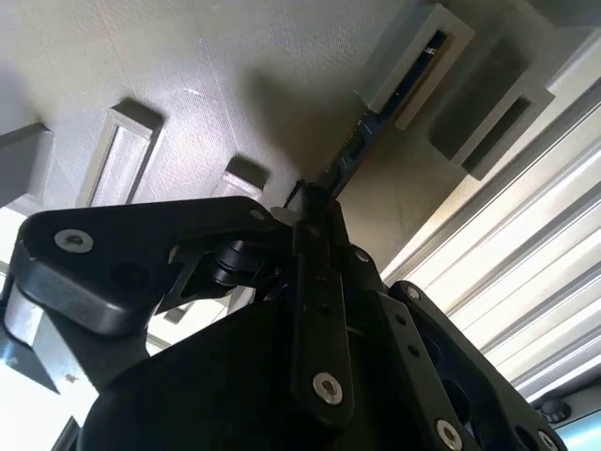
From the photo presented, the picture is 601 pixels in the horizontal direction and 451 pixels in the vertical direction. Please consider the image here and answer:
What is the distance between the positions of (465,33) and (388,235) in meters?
0.086

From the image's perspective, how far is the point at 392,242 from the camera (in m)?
0.172

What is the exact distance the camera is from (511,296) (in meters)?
0.199

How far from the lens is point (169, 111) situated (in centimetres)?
14.3

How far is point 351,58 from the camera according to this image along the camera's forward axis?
0.134 meters

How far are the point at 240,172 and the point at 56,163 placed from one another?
0.078m

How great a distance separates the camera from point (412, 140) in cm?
14.9

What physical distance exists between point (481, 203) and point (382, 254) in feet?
0.168

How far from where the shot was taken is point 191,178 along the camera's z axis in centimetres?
15.6

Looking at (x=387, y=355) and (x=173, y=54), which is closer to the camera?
(x=387, y=355)

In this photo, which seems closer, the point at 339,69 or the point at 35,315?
the point at 35,315

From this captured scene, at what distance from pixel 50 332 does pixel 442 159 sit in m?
0.142

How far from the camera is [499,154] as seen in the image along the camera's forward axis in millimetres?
129

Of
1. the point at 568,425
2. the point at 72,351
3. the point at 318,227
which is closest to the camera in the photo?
the point at 72,351

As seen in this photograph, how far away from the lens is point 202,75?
0.137 metres

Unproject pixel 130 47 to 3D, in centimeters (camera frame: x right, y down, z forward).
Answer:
(-6.1, -6.4, 13.2)

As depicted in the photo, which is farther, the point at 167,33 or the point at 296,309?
the point at 167,33

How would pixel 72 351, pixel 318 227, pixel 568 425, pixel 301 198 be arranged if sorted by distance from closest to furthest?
1. pixel 72 351
2. pixel 318 227
3. pixel 301 198
4. pixel 568 425

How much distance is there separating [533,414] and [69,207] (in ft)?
0.591

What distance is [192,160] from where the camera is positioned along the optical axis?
0.501ft

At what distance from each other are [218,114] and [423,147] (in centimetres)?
8.2

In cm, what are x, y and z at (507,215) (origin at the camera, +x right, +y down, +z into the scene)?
(9.8, -0.4, 17.4)

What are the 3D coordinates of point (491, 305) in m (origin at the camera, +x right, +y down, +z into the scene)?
(0.105, 0.044, 0.202)
